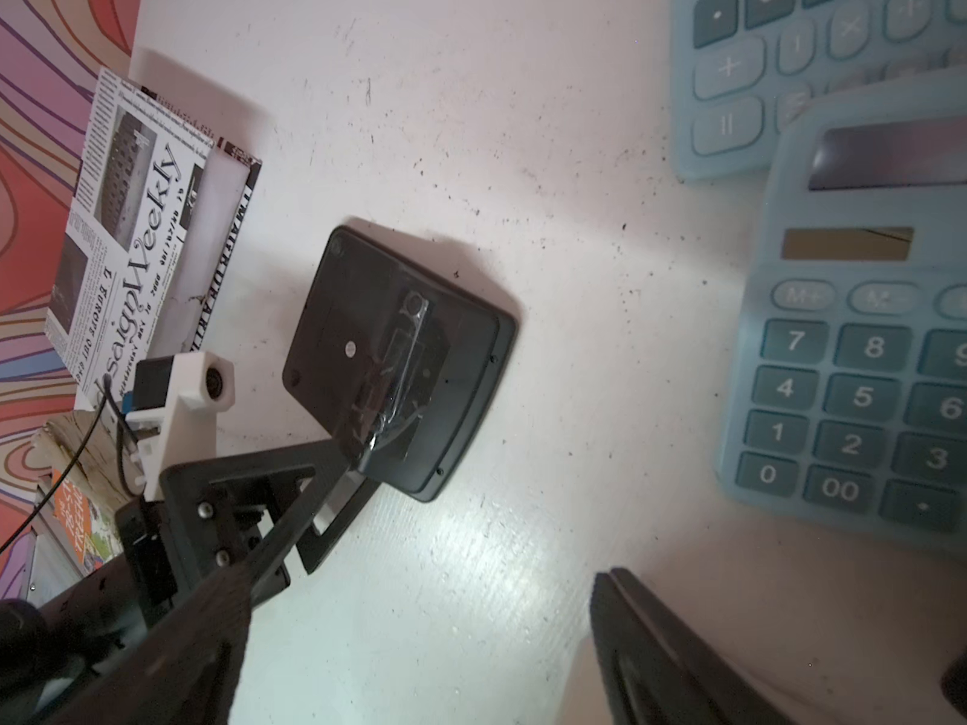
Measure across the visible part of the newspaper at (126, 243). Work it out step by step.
True size ≈ 24.5 cm
Endpoints: (91, 400), (158, 101)
Size in pixels = sqrt((158 - 91)^2 + (400 - 101)^2) = 306 px
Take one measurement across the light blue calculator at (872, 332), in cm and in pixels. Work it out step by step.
True size ≈ 14.6 cm
Endpoints: (872, 86), (872, 533)
Size in pixels = 533 - 86 = 447 px
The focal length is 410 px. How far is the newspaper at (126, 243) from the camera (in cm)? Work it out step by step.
Depth = focal length * true size / size in pixels = 410 * 24.5 / 306 = 32.8 cm
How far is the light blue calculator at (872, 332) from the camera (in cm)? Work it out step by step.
Depth = focal length * true size / size in pixels = 410 * 14.6 / 447 = 13.4 cm
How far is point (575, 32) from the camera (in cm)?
20.8
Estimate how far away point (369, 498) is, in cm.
27.3
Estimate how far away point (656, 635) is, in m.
0.069
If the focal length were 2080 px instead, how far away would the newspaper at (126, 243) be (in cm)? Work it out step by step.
Depth = focal length * true size / size in pixels = 2080 * 24.5 / 306 = 166.5 cm
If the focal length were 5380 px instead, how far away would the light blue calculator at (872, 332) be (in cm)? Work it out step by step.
Depth = focal length * true size / size in pixels = 5380 * 14.6 / 447 = 175.7 cm
